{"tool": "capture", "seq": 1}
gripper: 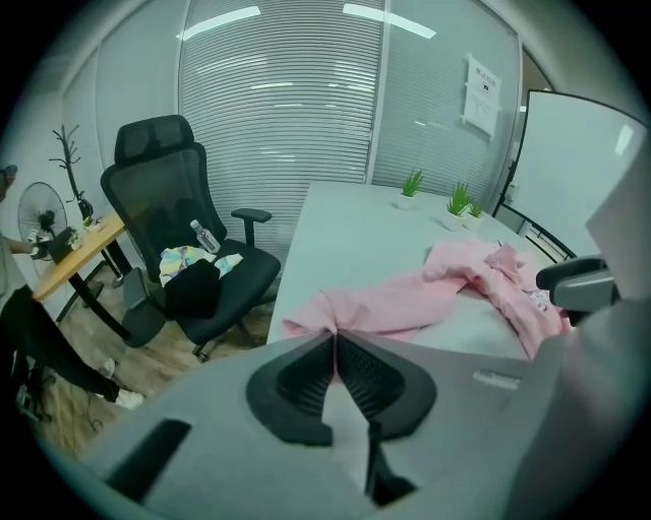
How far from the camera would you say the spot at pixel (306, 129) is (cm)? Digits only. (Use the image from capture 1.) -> 61.9
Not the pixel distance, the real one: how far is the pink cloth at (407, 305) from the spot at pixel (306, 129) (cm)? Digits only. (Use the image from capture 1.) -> 84.6
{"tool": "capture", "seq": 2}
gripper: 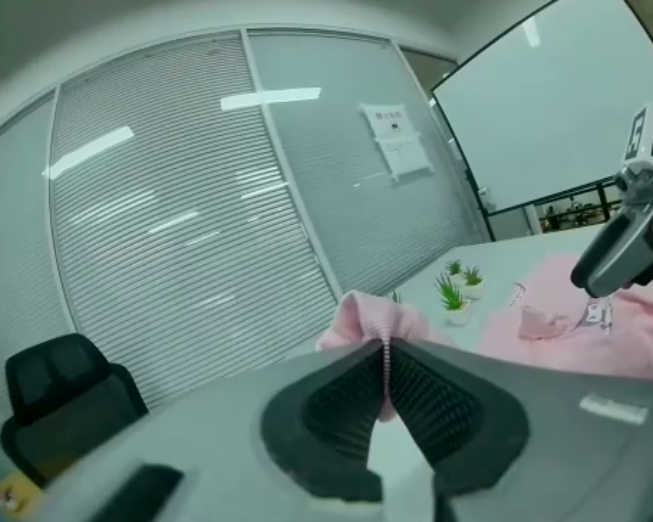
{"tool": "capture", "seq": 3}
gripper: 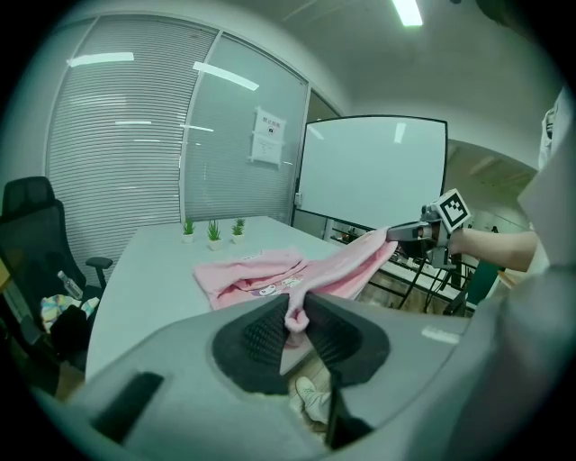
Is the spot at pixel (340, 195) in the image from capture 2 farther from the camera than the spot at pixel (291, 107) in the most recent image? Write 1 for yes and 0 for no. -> 0
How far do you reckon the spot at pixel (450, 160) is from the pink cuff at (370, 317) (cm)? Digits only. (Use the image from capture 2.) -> 153.3
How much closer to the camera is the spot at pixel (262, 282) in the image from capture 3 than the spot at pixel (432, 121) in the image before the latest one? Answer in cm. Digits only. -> 80.2
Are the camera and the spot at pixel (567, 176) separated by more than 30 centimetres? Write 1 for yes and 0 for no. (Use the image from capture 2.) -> 1
